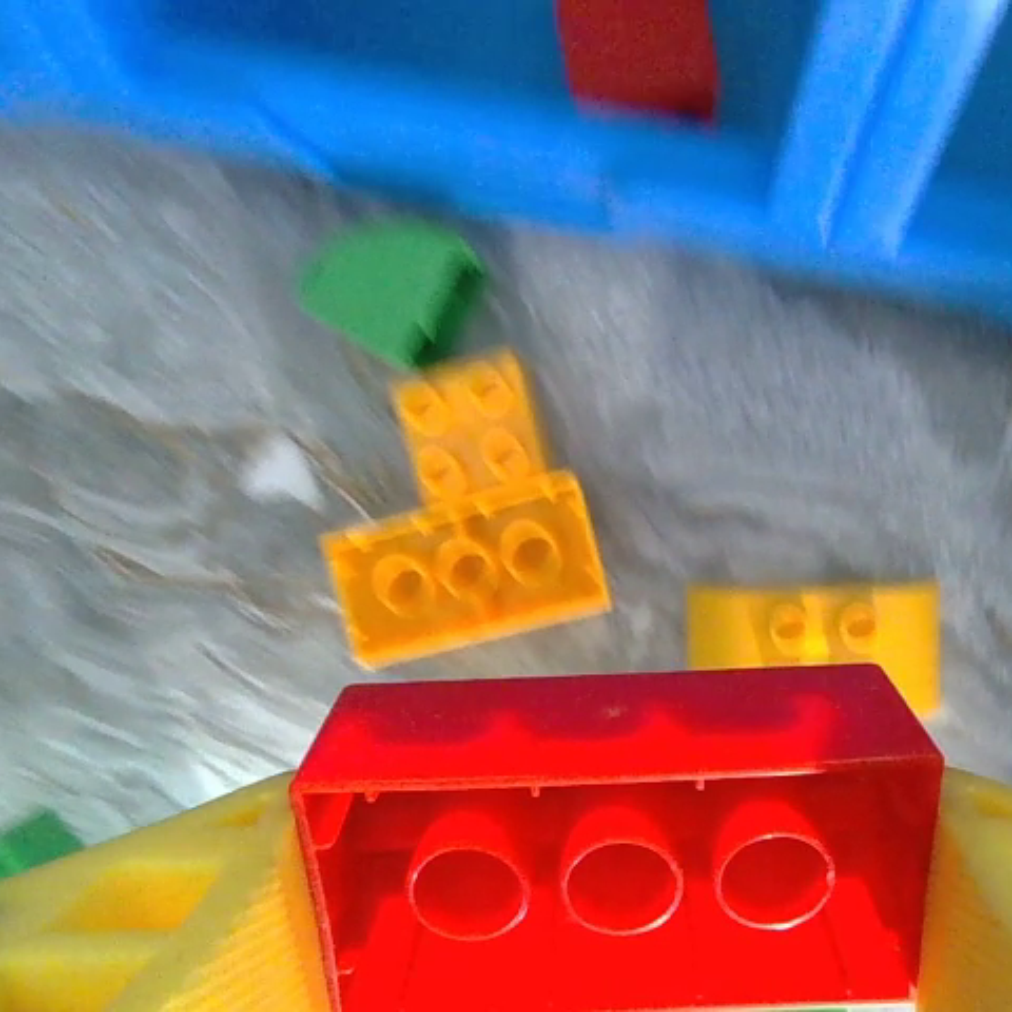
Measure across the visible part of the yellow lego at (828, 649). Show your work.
Real size: about 6.0 cm
Edges: (690, 649), (939, 649)
Size in the image = 939 - 690 = 249 px
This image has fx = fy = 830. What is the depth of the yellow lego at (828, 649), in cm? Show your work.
Depth = focal length * real size / size in the image = 830 * 6.0 / 249 = 20.0 cm
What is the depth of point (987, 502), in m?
0.207
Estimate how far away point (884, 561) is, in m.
0.210
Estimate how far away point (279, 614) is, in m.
0.225
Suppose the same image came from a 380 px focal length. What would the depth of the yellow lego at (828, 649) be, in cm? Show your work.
Depth = focal length * real size / size in the image = 380 * 6.0 / 249 = 9.2 cm
